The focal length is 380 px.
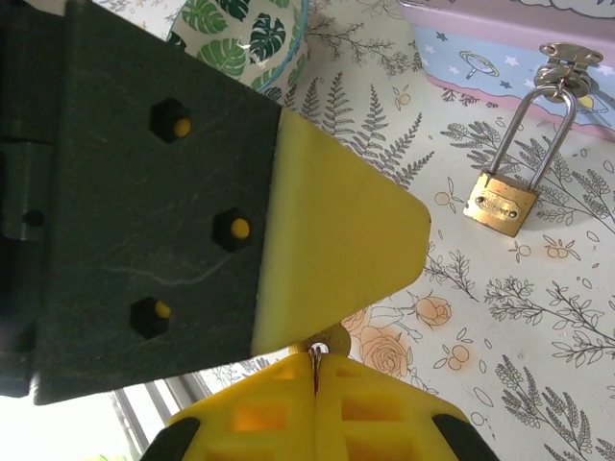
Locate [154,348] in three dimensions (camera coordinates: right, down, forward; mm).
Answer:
(-22, 16, 52)

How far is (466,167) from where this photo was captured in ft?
0.72

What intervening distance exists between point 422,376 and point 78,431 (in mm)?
293

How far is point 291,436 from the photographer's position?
0.190 ft

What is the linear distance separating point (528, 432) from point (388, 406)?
156mm

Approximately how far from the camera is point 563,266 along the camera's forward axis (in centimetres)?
18.8

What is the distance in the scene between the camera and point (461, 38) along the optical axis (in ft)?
0.59

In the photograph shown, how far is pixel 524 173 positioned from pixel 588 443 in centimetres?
13.3

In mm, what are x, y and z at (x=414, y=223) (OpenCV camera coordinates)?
(19, -1, 70)

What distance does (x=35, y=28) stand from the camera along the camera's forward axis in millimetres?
51

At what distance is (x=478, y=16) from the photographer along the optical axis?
0.521 feet

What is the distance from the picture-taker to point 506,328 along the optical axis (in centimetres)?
19.3

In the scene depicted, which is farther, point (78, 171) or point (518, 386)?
point (518, 386)

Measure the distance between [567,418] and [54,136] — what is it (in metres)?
0.22

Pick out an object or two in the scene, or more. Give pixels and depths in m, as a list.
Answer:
- blue box (480, 43): 0.175 m
- desk (538, 318): 0.188 m
- padlock (499, 204): 0.191 m
- key (324, 347): 0.093 m

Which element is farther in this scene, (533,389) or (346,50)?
(346,50)

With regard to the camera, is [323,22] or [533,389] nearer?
[533,389]

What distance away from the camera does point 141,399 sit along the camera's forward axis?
29.0cm
